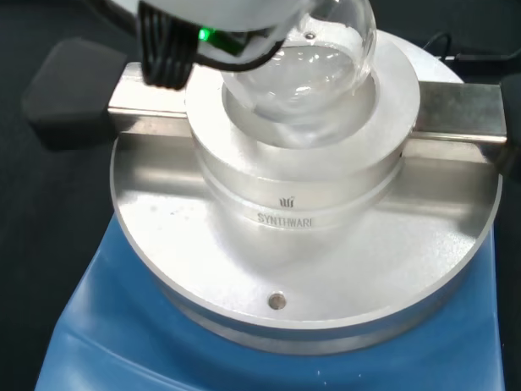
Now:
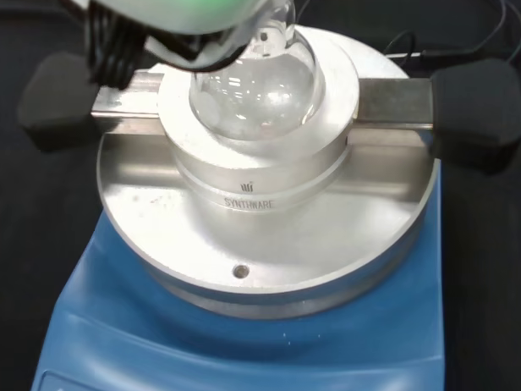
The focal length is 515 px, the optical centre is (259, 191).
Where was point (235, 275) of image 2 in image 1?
[270, 305]
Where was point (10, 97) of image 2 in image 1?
[11, 86]
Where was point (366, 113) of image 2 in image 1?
[427, 122]
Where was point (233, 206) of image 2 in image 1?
[266, 223]
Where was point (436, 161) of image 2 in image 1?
[500, 178]
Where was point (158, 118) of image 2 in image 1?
[186, 117]
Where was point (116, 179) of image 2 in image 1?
[132, 185]
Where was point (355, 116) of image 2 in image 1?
[415, 125]
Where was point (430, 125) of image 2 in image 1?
[504, 139]
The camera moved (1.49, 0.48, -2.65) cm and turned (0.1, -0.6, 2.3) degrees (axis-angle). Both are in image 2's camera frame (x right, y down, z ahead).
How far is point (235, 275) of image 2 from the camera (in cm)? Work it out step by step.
Match in image 1: (270, 305)
Lens distortion: small
With the camera's turn undone = (270, 305) rotated by (-0.1, 0.6, -2.3) degrees = (280, 305)
Shift in x = 280 - 235 = 45 px
Pixels from centre = 280 - 259 = 21 px
Depth = (focal length · move right - pixels from centre · move ahead) / shift = (515 · 1.49 - 21 · (-2.65)) / 45 = (767.35 - (-55.65)) / 45 = 823 / 45 = 18.3 cm
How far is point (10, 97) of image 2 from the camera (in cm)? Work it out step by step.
Match in image 1: (11, 86)
Lens distortion: small
With the camera's turn undone = (11, 86) rotated by (-0.1, 0.6, -2.3) degrees = (14, 97)
Shift in x = 14 - 10 = 4 px, too small to triangulate
Depth ≈ 37.3 cm
